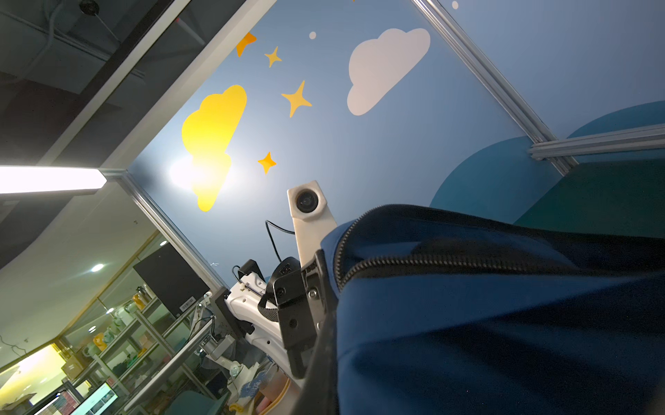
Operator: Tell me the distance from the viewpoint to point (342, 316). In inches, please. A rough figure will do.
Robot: I'd say 3in.
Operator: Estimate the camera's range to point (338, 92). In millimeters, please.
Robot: That's 730mm.
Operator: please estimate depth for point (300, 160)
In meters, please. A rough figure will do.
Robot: It's about 0.75m away.
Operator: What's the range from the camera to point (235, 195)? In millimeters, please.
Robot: 766mm.
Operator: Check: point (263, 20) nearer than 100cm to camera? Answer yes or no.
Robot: Yes.
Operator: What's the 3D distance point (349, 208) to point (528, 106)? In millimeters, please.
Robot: ~583mm
